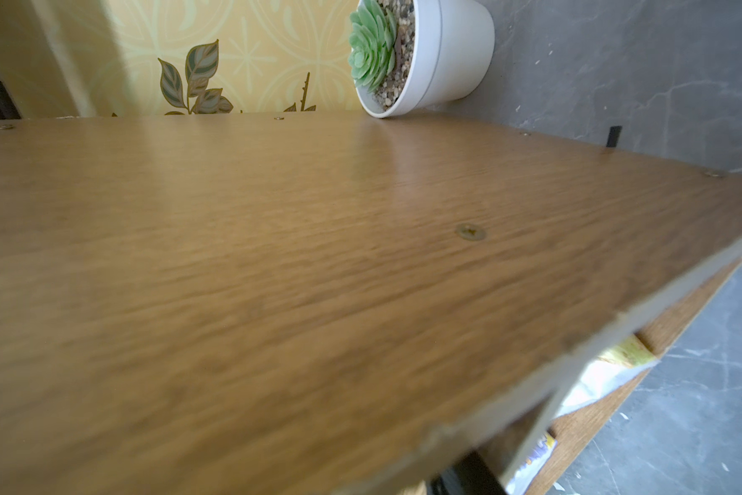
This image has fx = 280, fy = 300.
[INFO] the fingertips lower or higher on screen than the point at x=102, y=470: Higher.
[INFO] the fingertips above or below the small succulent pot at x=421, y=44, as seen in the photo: Below.
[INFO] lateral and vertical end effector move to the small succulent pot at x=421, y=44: Right 0.047 m / up 0.120 m.
